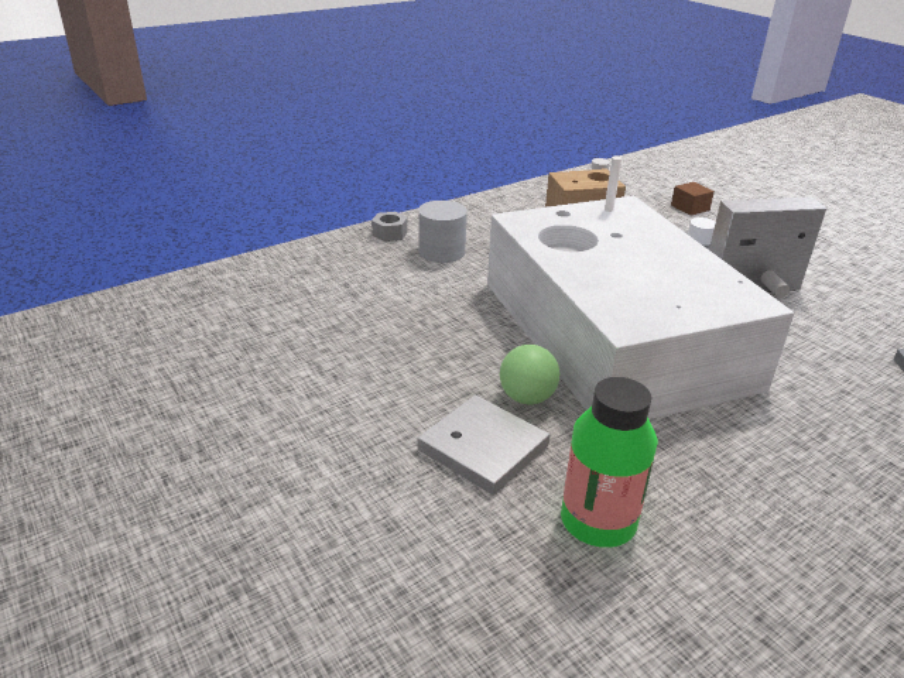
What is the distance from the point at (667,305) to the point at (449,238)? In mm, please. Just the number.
245
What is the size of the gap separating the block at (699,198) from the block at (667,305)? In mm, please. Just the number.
149
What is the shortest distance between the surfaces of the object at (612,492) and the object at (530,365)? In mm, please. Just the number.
75
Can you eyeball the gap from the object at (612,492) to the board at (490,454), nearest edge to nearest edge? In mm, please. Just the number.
36
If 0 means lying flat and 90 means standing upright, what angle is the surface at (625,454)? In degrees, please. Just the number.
62
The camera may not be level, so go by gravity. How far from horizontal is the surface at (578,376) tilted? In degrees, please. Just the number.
90
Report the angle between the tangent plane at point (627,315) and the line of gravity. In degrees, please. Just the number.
90
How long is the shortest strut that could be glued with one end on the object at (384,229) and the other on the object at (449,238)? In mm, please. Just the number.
24
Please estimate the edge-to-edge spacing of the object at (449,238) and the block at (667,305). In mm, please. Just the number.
53
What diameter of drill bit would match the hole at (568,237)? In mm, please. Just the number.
49
